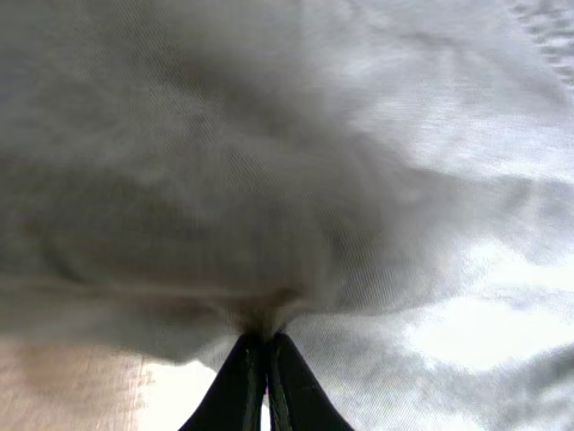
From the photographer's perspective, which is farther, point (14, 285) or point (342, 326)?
point (342, 326)

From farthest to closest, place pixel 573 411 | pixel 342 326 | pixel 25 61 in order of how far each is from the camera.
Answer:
pixel 573 411 > pixel 342 326 > pixel 25 61

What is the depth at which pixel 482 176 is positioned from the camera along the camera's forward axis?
153 mm

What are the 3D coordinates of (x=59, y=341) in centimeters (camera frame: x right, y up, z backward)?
(-6.7, -3.7, -10.9)

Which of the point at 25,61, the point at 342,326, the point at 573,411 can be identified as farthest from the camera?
the point at 573,411

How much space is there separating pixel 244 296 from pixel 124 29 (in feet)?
0.286

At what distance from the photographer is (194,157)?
0.121 metres

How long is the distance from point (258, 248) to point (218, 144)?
0.118 ft

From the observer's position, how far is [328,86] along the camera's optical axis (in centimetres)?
13.2

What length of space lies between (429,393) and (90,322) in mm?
124

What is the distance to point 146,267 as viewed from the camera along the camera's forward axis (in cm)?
11.6

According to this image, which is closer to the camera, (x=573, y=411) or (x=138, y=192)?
(x=138, y=192)

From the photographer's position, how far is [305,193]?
132 mm

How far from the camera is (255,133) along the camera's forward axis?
0.126 meters

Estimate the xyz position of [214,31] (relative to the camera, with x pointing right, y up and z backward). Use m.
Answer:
(-0.022, 0.056, -0.117)

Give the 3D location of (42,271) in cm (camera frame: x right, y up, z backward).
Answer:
(-7.1, -1.6, -10.8)

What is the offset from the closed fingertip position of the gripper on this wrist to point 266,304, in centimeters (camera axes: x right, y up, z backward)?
(-0.1, 0.5, -3.1)

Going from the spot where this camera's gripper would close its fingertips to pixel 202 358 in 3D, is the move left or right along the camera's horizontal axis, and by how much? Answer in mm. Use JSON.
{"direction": "left", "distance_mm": 20}

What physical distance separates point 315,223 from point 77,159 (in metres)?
0.077

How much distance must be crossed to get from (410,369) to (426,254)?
0.043 metres

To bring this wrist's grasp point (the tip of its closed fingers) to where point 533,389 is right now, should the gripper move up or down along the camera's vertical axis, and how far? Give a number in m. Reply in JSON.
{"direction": "down", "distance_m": 0.039}

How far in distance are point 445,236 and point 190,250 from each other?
0.094 m

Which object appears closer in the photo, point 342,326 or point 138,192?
point 138,192

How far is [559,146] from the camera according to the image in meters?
0.163

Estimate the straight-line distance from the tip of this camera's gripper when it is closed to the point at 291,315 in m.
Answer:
0.035

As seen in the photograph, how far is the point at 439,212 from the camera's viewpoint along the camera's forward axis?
0.487 feet

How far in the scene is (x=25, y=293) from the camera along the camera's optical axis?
0.107 m
